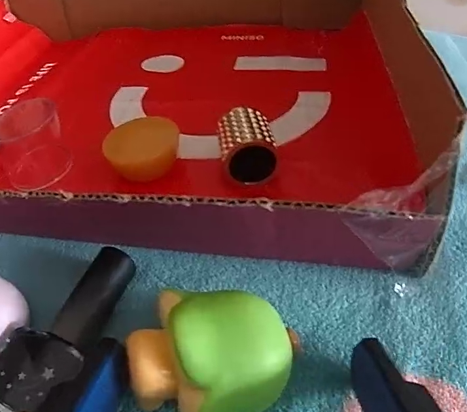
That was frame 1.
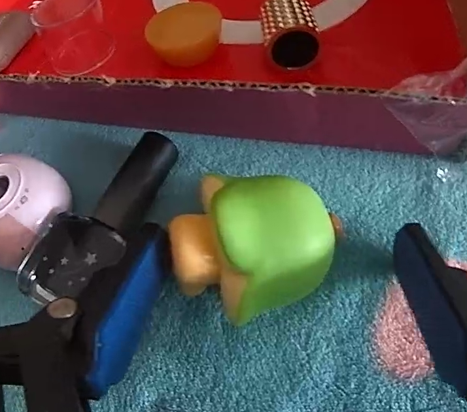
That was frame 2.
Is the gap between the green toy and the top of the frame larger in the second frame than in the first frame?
No
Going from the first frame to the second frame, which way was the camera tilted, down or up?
Down
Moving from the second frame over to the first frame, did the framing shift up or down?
Up
